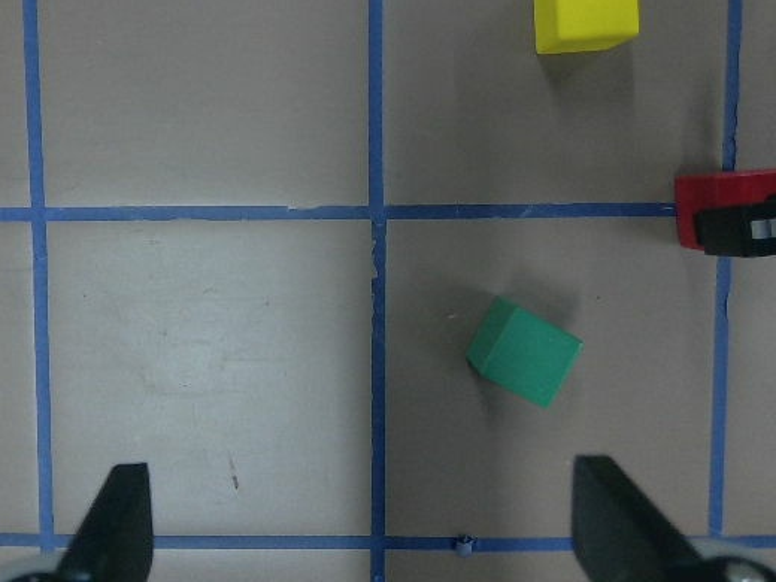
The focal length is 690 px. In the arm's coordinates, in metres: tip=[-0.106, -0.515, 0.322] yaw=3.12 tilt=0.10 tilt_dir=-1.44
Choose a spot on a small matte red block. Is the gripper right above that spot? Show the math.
Small matte red block: pixel (718, 190)
Going straight down, the gripper lands at: (331, 300)
Gap right in the picture ≈ 0.245 m
Gap up in the picture ≈ 0.071 m
Picture right, in the arm's axes = (cos(yaw), sin(yaw)) = (cos(3.12), sin(3.12)) = (-1.000, 0.022)
Picture up, in the arm's axes = (-sin(yaw), cos(yaw)) = (-0.022, -1.000)
Move = gap right × picture right + gap up × picture up = 0.245 × (-1.000, 0.022) + 0.071 × (-0.022, -1.000) = (-0.247, -0.066) m
New position = tip + move = (-0.106, -0.515) + (-0.247, -0.066) = (-0.353, -0.581) m
Length of the move = √((-0.247)² + (-0.066)²) = 0.256 m
Lined up (within 0.02 m)? 0.256 ≥ 0.02, so no
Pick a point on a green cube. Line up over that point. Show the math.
Green cube: pixel (518, 351)
Going straight down, the gripper lands at: (331, 300)
Gap right in the picture ≈ 0.117 m
Gap up in the picture ≈ -0.027 m
Picture right, in the arm's axes = (cos(yaw), sin(yaw)) = (cos(3.12), sin(3.12)) = (-1.000, 0.022)
Picture up, in the arm's axes = (-sin(yaw), cos(yaw)) = (-0.022, -1.000)
Move = gap right × picture right + gap up × picture up = 0.117 × (-1.000, 0.022) + (-0.027) × (-0.022, -1.000) = (-0.116, 0.030) m
New position = tip + move = (-0.106, -0.515) + (-0.116, 0.030) = (-0.222, -0.485) m
Length of the move = √((-0.116)² + 0.030²) = 0.120 m
Already lined up (within 0.02 m)? 0.120 ≥ 0.02, so no
